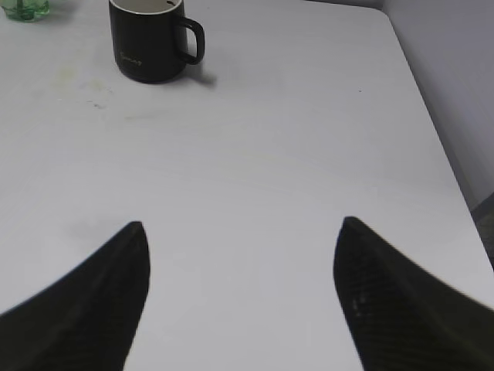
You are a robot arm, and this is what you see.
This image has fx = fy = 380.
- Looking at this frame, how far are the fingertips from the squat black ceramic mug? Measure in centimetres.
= 34.7
